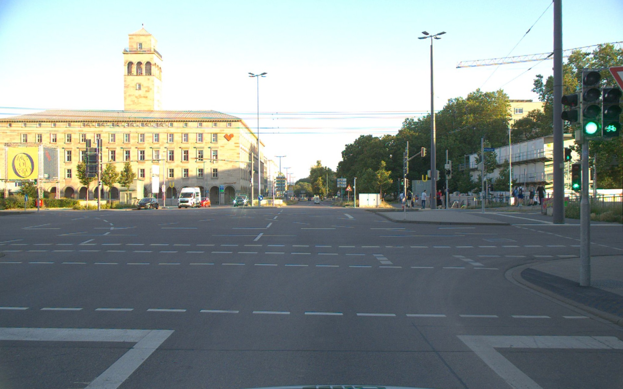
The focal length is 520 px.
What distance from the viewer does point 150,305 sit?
749cm

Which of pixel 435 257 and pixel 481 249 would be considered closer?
pixel 435 257

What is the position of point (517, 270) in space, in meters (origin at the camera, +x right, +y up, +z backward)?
(4.43, -1.66, -11.55)

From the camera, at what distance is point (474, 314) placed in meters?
7.22

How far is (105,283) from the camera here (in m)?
9.27

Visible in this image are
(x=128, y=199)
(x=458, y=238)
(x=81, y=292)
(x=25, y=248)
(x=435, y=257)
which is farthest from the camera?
(x=128, y=199)

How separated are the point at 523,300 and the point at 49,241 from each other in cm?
1549

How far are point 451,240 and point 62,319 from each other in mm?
13386

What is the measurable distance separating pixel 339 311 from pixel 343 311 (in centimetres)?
5

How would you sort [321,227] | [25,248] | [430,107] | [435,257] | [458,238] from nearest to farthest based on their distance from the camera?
[435,257] < [25,248] < [458,238] < [321,227] < [430,107]

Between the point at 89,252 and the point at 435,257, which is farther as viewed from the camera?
the point at 89,252

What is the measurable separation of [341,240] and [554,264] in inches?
282

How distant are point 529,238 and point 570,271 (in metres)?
6.81

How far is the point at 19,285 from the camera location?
9096mm

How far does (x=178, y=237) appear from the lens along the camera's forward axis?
18.7m

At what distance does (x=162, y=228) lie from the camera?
23611mm

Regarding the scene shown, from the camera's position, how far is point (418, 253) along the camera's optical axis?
14357mm

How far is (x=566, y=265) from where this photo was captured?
39.9ft

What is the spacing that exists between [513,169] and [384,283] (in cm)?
7263

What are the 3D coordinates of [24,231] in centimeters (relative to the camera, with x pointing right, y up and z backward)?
(-1269, -166, -2280)

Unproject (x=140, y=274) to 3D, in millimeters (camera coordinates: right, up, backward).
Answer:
(-3494, -1579, -10423)

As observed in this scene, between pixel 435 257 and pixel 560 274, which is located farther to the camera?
pixel 435 257

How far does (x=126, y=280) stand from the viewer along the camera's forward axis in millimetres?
9649
